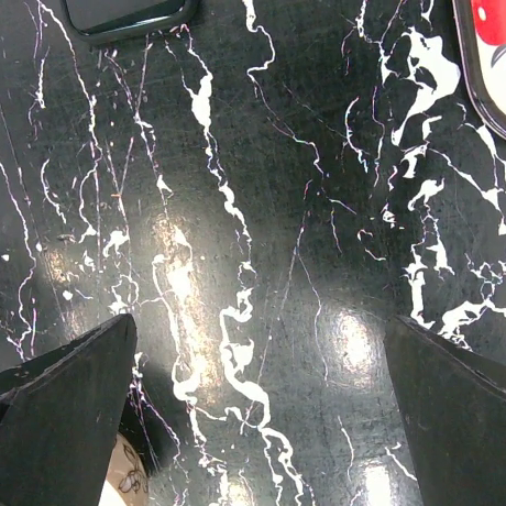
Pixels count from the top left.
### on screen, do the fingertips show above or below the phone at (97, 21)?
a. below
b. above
a.

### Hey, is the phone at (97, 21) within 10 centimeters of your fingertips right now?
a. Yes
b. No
b.

